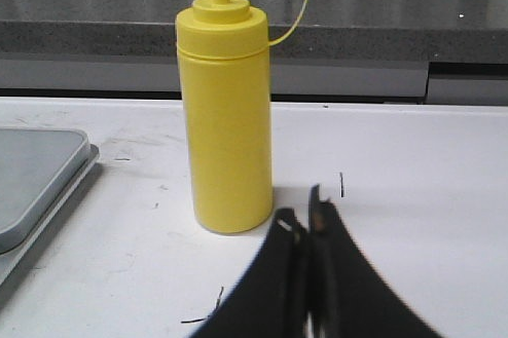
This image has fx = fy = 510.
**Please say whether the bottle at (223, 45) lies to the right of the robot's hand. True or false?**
false

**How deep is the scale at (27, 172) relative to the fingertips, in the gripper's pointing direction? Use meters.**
Around 0.254 meters forward.

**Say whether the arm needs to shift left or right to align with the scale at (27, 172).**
I'd say left.

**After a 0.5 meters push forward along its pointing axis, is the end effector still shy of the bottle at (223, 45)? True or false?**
false

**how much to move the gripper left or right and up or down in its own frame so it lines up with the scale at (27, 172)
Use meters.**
Shift 0.215 meters left and 0.116 meters down.

